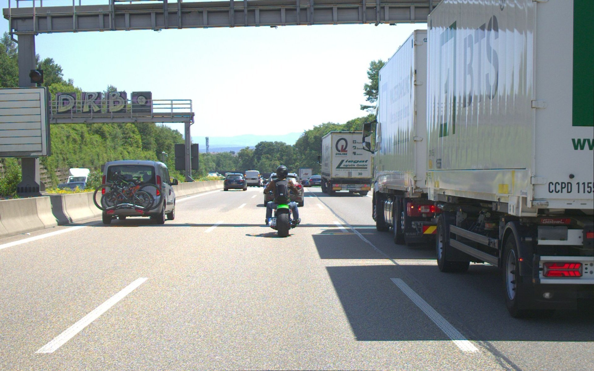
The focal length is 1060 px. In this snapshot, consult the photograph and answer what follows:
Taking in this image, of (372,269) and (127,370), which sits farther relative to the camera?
(372,269)

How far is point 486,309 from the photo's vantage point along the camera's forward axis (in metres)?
11.9

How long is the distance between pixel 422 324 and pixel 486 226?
14.2 feet

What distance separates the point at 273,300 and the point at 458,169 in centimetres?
357

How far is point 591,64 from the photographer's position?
9043 mm

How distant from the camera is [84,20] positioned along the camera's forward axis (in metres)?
30.4

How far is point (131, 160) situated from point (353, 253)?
11.0 metres

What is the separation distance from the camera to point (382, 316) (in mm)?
11168

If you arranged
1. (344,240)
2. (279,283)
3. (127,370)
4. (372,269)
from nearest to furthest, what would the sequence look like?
(127,370) → (279,283) → (372,269) → (344,240)

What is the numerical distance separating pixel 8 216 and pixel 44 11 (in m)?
8.58

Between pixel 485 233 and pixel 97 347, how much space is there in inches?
276

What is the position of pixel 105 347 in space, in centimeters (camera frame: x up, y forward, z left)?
(-142, 913, 163)

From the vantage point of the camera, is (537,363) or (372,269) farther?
(372,269)

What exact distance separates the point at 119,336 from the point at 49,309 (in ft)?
7.25

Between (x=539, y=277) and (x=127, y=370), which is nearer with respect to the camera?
(x=127, y=370)

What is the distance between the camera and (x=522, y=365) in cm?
844

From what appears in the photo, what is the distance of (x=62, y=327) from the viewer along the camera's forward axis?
1042 cm

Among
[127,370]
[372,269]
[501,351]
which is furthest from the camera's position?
[372,269]

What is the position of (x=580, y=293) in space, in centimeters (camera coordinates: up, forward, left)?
(-98, 933, -251)

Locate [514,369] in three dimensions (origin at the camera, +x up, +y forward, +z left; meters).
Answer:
(-1.46, 8.27, -1.72)

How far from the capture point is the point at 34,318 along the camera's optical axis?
36.0 feet

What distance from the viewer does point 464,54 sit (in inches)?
561

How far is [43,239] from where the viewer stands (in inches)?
922
